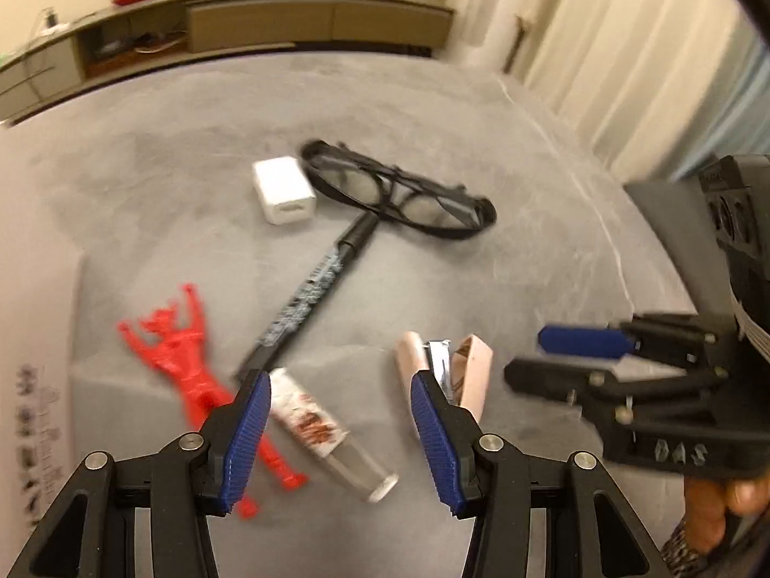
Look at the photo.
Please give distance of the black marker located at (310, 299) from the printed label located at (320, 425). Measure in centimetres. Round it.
7 cm
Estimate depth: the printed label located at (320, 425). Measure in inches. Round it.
6 in
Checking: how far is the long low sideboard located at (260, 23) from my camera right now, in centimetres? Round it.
98 cm
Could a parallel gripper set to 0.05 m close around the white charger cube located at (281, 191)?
Yes
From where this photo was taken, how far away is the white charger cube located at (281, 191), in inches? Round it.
8 in
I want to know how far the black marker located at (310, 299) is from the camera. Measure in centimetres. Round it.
19 cm
